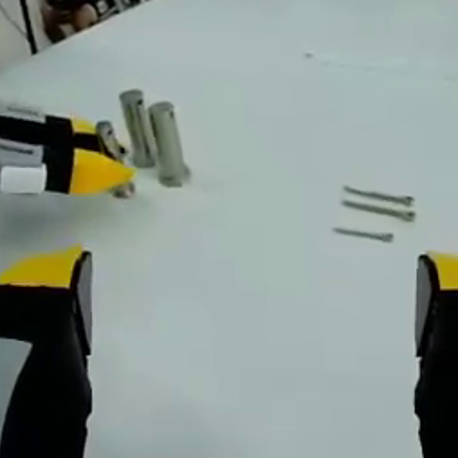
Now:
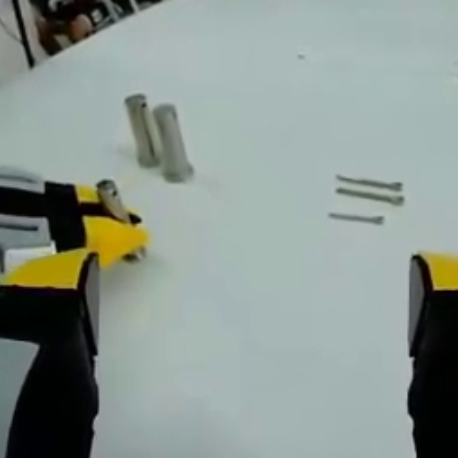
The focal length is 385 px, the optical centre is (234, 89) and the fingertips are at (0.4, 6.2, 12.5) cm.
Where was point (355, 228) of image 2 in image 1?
[362, 244]
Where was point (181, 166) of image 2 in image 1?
[177, 168]
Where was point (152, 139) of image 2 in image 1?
[147, 139]
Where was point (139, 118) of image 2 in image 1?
[134, 115]
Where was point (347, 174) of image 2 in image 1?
[355, 186]
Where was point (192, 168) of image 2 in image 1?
[188, 171]
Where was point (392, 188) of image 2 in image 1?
[402, 202]
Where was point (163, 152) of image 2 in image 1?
[158, 153]
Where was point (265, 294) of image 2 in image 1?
[263, 311]
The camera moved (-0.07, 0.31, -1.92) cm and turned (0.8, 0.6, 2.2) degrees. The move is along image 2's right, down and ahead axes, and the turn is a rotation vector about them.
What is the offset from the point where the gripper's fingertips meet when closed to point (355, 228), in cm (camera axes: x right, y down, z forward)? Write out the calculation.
Same point in image 1: (362, 244)
Lens distortion: large, but it mostly cancels out here
Without the rotation = (362, 244) rotated by (-0.8, -0.6, -2.2) degrees = (364, 245)
Parallax in y = 245 - 228 = 17 px
Pixels from centre = 245 - 89 = 156 px
Depth = (focal length · move down - pixels from centre · move ahead) / parallax = (385 · 0.31 - 156 · (-1.92)) / 17 = (119.35 - (-299.52)) / 17 = 418.87 / 17 = 24.6 cm
Right of the camera ≈ 8.5 cm
Down from the camera ≈ 9.7 cm
Offset = (right, down, depth) - fingertips = (8.5, 9.7, 24.6) - (0.4, 6.2, 12.5) = (8.1, 3.5, 12.1) cm
Would the fingertips close on that exact spot? no
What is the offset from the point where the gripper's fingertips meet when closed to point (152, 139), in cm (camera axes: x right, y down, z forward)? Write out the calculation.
Same point in image 1: (147, 139)
Lens distortion: small
Without the rotation = (147, 139) rotated by (-0.8, -0.6, -2.2) degrees = (145, 148)
Parallax in y = 148 - 139 = 9 px, too small to triangulate
Estimated depth ≈ 33.3 cm
Right of the camera = (x - centre x) · depth / focal length = (152 - 234) · 33.3 / 385 = -7.1 cm
Down from the camera = (y - centre y) · depth / focal length = (139 - 89) · 33.3 / 385 = 4.3 cm
Offset = (right, down, depth) - fingertips = (-7.1, 4.3, 33.3) - (0.4, 6.2, 12.5) = (-7.5, -1.9, 20.8) cm
Would the fingertips close on that exact spot? no
